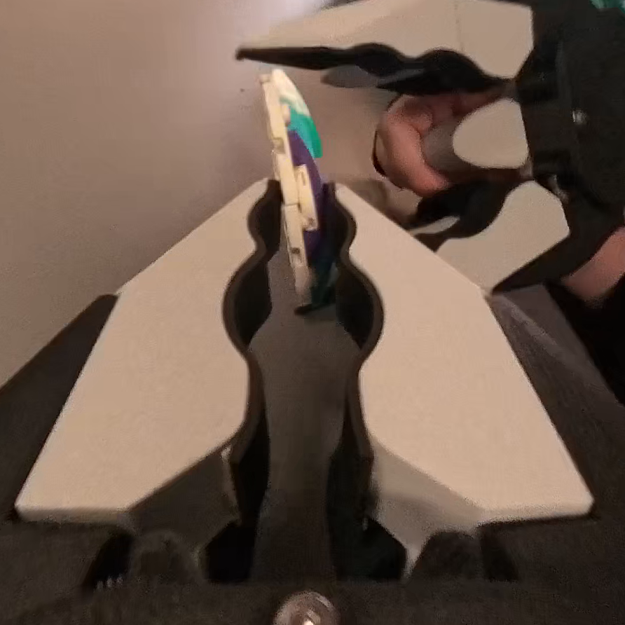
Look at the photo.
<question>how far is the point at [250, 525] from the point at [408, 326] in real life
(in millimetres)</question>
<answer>87</answer>
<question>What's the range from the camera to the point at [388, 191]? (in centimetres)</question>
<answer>28.9</answer>
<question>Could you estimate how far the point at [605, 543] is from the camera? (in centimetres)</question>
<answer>6.5</answer>
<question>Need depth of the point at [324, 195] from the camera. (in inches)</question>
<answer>5.2</answer>
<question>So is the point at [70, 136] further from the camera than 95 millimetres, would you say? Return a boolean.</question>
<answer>true</answer>
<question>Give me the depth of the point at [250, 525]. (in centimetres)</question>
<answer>15.4</answer>
